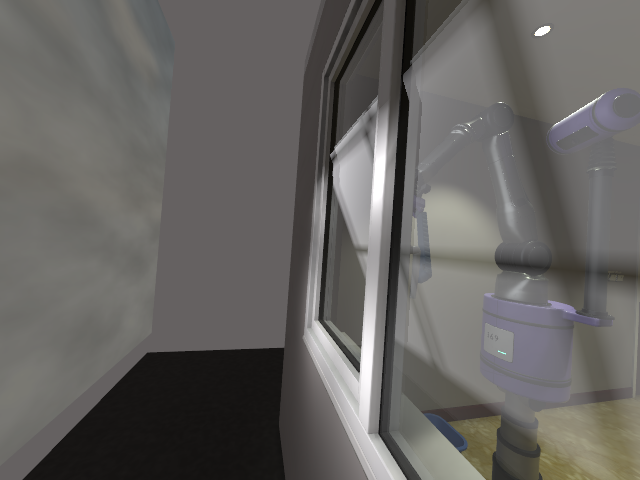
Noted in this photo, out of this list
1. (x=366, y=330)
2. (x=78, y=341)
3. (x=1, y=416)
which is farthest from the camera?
(x=78, y=341)

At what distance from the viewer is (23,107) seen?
1421 millimetres

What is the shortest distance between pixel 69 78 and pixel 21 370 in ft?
6.408

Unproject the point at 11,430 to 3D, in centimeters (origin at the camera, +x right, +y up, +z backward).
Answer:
(-186.5, -115.2, -149.5)

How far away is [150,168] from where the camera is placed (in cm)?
309.5

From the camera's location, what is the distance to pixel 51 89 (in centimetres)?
159.6

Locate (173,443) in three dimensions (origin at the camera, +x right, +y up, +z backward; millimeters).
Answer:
(-934, -1297, -1576)

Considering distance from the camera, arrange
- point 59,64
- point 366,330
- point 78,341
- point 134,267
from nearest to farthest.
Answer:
point 366,330 → point 59,64 → point 78,341 → point 134,267

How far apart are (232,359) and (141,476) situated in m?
1.378

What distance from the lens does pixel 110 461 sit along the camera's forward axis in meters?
1.424

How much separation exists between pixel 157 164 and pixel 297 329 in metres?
3.189

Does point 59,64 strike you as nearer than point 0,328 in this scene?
No

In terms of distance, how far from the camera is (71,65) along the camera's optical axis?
1742 mm

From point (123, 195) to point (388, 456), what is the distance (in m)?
3.095

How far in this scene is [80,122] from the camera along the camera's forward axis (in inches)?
73.51

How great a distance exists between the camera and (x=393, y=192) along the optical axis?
1.722ft

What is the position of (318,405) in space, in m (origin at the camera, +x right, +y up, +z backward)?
(-0.005, -0.577, -0.863)

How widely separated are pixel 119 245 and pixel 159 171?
131.3cm

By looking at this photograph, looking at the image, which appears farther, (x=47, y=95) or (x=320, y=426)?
(x=47, y=95)

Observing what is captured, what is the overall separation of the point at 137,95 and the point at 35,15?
4.137 ft

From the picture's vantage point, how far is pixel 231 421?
70.89 inches

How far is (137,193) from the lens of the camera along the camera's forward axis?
2814 mm

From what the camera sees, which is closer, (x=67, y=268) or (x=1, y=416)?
(x=1, y=416)
